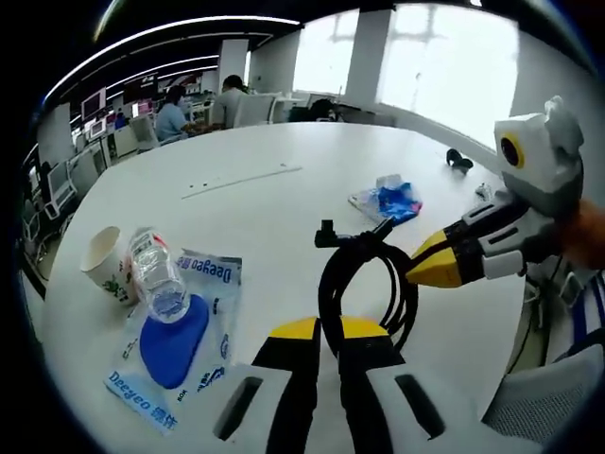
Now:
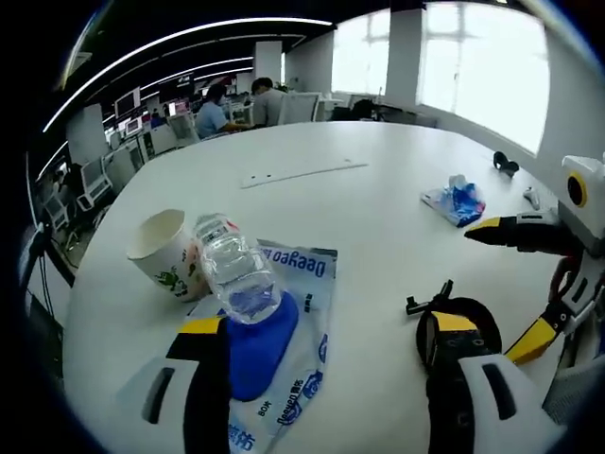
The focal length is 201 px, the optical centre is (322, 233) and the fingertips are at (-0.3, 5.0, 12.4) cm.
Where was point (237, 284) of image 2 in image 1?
[158, 290]
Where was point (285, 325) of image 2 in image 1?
[197, 325]
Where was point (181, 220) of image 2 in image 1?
[117, 237]
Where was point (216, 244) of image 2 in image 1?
[142, 256]
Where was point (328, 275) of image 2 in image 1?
[234, 281]
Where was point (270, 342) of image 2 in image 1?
[185, 340]
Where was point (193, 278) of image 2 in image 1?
[130, 285]
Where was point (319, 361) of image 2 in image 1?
[221, 358]
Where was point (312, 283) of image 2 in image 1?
[221, 288]
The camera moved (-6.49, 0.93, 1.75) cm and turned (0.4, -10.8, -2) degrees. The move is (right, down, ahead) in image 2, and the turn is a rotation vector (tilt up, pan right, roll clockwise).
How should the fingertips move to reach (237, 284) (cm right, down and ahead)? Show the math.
In image 1: (158, 290)
Lens distortion: too large to triangulate
Depth by eye ≈ 14.4 cm
Right of the camera ≈ -6.6 cm
Down from the camera ≈ 4.0 cm
From the fingertips = (right, down, depth) − fingertips = (-6.6, 4.0, 14.4) − (-0.3, 5.0, 12.4) = (-6.3, -1.0, 2.0) cm
Would the fingertips close on that exact spot? no
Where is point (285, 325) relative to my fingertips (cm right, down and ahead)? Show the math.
In image 1: (197, 325)
Lens distortion: too large to triangulate
Depth by eye ≈ 15.7 cm
Right of the camera ≈ -3.1 cm
Down from the camera ≈ 7.9 cm
From the fingertips = (right, down, depth) − fingertips = (-3.1, 7.9, 15.7) − (-0.3, 5.0, 12.4) = (-2.8, 2.9, 3.3) cm
Would the fingertips close on that exact spot? no
